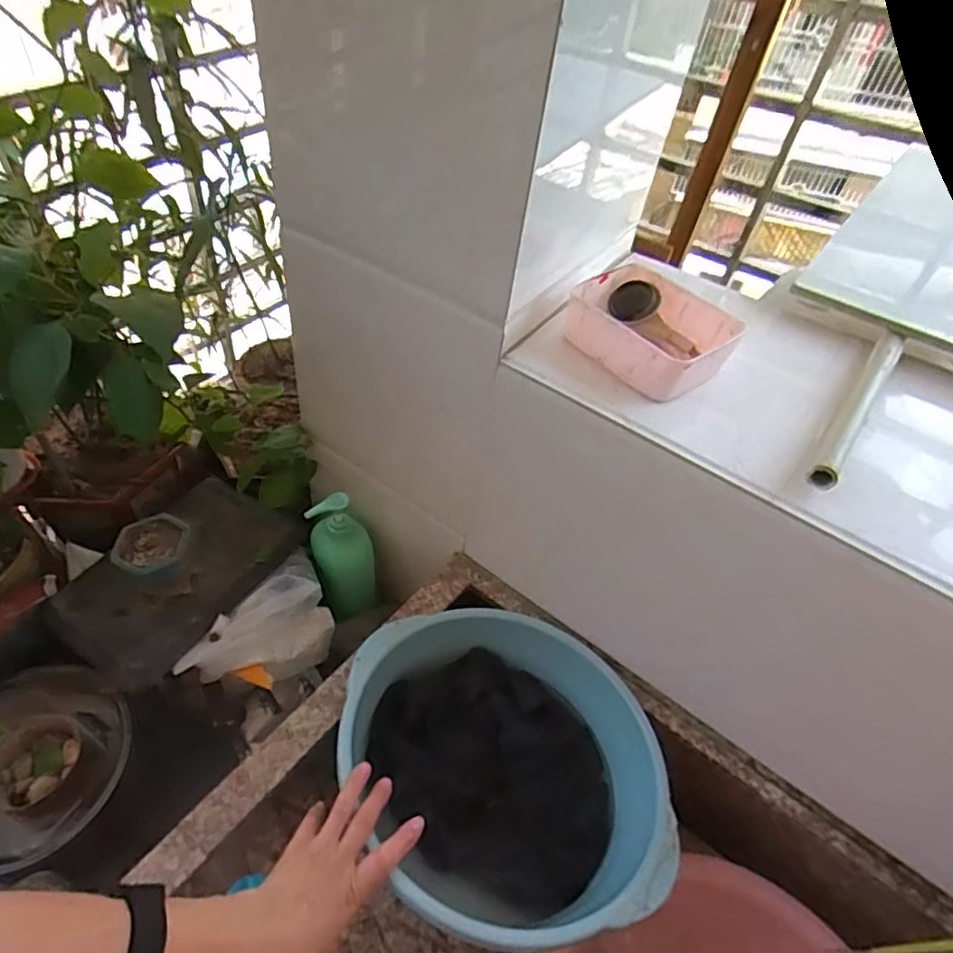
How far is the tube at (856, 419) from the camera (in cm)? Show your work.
Endpoints: (894, 333), (817, 488)
True span ≈ 13.7 cm
Span in pixels = √((894 - 817)² + (488 - 333)²) = 173 px
Focal length ≈ 620 px
Depth = focal length · true span / span in pixels = 620 · 13.7 / 173 = 49.1 cm
